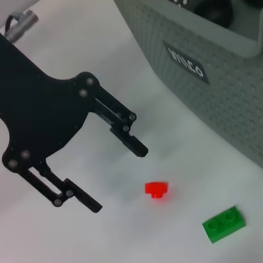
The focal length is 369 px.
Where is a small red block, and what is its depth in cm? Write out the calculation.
Location: (155, 190)
Edge pixels: (144, 190), (168, 190)
Apparent size = 168 − 144 = 24 px
Physical size ≈ 2.2 cm
Distance from the camera = focal length × physical size ÷ apparent size = 369 × 2.2 ÷ 24 = 33.8 cm
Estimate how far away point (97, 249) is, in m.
0.334
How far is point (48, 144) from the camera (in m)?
0.243
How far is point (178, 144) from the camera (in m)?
0.369
